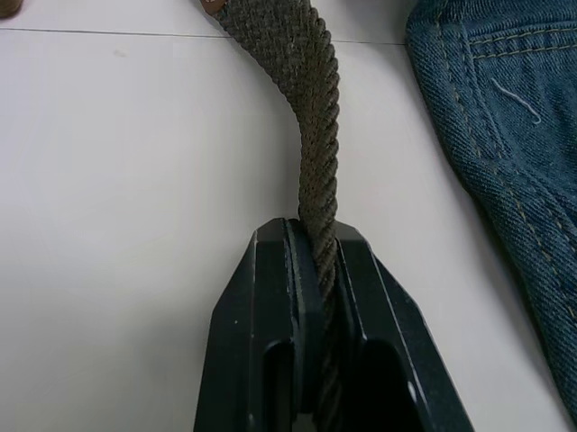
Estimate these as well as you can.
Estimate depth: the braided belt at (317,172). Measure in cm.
7.8cm
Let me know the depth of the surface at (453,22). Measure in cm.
11.6cm
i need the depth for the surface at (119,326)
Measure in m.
0.085m
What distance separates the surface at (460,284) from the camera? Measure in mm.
96mm
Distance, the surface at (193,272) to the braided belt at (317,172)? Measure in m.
0.041m
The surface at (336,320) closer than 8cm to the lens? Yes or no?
Yes
